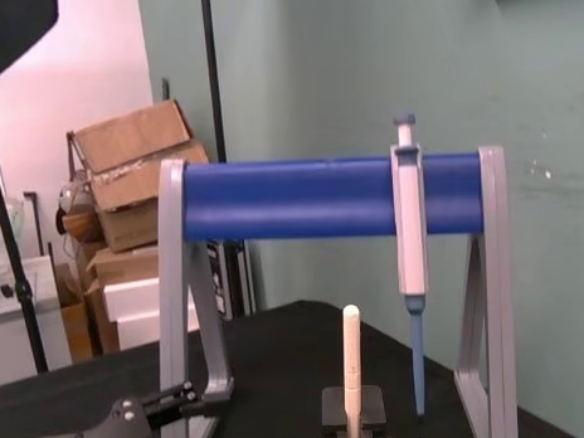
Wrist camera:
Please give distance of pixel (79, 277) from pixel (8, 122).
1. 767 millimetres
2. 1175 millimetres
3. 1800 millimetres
1
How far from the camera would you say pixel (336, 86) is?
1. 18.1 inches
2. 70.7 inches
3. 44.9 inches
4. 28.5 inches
3
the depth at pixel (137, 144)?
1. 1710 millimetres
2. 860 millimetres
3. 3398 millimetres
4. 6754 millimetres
1
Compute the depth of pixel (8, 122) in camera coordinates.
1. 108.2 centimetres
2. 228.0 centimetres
2
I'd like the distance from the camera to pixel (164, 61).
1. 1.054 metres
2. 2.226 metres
2
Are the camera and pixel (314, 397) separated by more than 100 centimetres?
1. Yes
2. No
2
